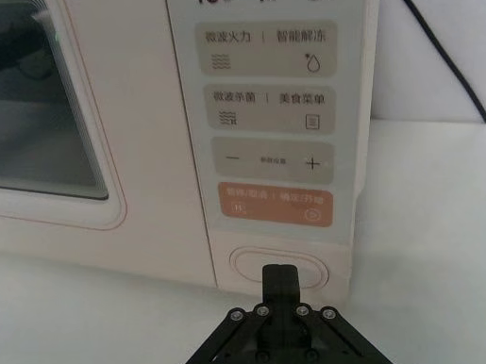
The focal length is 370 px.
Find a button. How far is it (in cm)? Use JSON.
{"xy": [304, 162], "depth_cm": 17.3}
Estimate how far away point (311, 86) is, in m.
0.154
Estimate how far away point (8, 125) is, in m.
0.219
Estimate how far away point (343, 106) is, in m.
0.155
